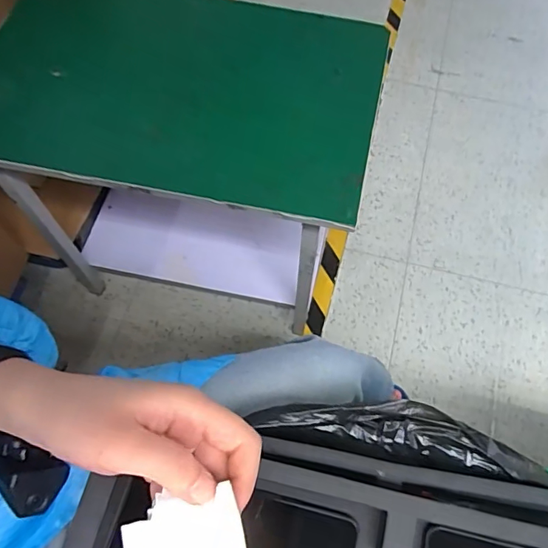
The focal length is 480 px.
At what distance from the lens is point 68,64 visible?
2.463ft

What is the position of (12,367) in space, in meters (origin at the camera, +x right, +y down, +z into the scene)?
(-0.144, 0.053, 0.272)

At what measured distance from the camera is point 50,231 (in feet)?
2.889

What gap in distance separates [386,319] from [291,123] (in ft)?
1.779

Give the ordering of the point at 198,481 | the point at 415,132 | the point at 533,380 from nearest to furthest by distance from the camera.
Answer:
1. the point at 198,481
2. the point at 533,380
3. the point at 415,132

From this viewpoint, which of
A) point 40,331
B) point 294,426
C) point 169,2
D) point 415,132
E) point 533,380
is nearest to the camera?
point 40,331

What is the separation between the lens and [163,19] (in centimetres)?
83.0

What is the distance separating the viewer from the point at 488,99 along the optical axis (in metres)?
1.370

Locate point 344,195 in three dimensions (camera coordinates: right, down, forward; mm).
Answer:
(95, -103, 629)

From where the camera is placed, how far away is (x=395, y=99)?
55.47 inches

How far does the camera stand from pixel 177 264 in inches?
41.74

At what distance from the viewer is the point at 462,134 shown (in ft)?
4.315

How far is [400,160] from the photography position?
1.289 m

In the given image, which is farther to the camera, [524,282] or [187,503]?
[524,282]

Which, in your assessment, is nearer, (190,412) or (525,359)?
(190,412)

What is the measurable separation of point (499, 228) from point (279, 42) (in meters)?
0.722

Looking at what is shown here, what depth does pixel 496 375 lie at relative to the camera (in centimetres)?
101.7

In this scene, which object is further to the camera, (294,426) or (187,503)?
(294,426)

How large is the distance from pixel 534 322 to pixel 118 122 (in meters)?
0.964

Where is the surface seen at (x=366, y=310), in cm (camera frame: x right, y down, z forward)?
(21.7, 8.5, 108.5)

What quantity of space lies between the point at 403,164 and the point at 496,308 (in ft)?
1.507

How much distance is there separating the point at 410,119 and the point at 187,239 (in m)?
0.741

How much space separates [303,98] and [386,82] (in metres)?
0.786
